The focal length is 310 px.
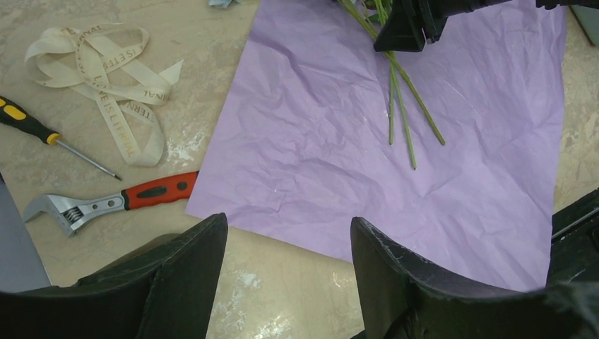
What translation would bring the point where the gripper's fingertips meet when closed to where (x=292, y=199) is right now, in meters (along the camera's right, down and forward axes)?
(-0.009, 0.017, 0.296)

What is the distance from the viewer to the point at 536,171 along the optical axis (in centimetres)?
52.3

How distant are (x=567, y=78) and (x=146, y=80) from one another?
0.719 m

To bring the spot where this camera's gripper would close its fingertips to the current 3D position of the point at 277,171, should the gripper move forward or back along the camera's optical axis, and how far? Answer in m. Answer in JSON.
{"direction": "forward", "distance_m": 0.301}

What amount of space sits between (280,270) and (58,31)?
455 millimetres

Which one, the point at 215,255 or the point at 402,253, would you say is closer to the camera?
the point at 402,253

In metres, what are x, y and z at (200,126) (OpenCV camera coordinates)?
(-0.152, -0.066, 0.450)

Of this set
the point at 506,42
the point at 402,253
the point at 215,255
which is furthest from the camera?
the point at 506,42

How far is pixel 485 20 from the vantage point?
20.92 inches

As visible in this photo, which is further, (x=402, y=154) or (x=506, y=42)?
(x=506, y=42)

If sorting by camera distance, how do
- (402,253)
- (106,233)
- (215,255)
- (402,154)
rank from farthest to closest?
(402,154) > (106,233) > (215,255) > (402,253)

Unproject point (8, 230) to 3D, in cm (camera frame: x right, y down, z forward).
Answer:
(-39.4, 8.0, 40.4)

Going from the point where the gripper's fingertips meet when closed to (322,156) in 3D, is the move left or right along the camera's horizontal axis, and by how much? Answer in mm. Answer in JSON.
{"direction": "right", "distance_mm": 36}

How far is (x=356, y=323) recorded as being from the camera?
1.496ft

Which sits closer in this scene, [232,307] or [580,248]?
[232,307]

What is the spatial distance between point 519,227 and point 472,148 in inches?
6.11

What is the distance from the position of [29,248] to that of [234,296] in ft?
0.924

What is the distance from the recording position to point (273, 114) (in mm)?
457

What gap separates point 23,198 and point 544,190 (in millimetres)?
804

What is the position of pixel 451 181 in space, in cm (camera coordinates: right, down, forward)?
(24.2, 1.7, 49.6)

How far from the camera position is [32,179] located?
410 millimetres

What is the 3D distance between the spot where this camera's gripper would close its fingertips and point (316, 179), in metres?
0.310

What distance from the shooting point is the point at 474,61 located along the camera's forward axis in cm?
52.2

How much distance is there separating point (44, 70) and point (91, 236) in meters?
0.239

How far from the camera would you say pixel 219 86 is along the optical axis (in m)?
0.460

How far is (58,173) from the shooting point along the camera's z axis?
415 millimetres

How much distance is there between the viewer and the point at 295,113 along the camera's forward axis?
1.514 ft
